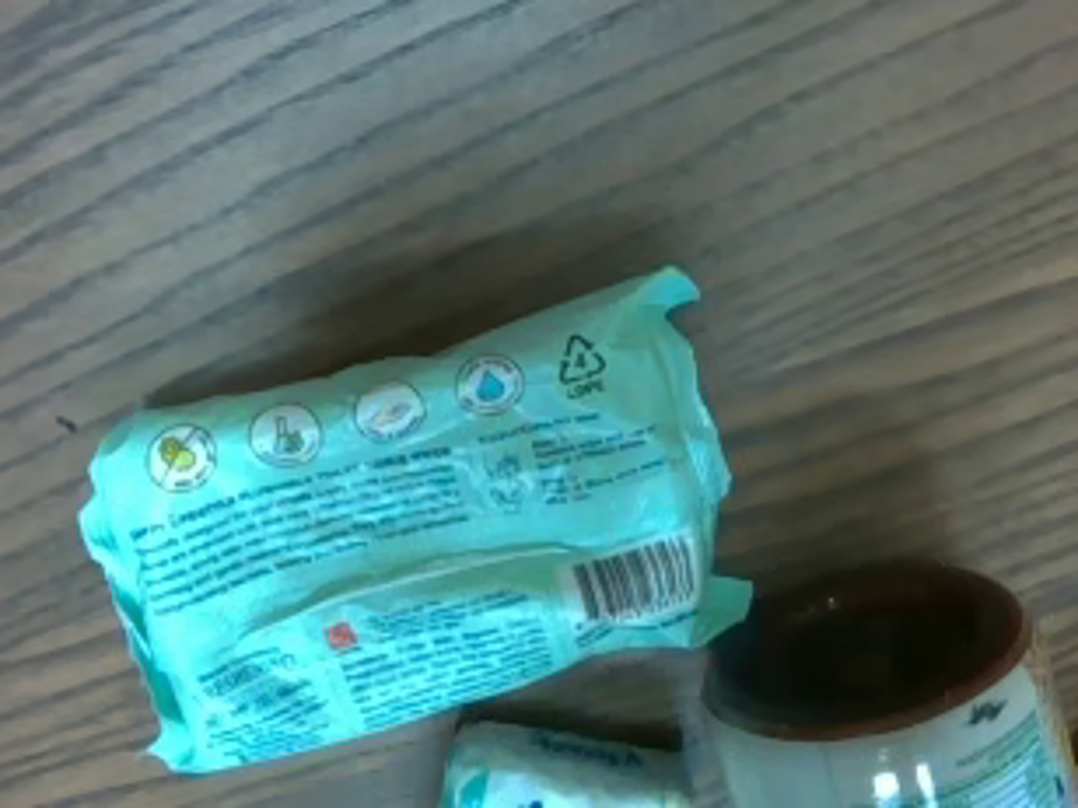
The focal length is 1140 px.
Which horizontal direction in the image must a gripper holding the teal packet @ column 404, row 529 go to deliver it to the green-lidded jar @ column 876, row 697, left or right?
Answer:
right
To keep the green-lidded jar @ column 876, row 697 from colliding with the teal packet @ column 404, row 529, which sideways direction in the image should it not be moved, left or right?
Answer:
left
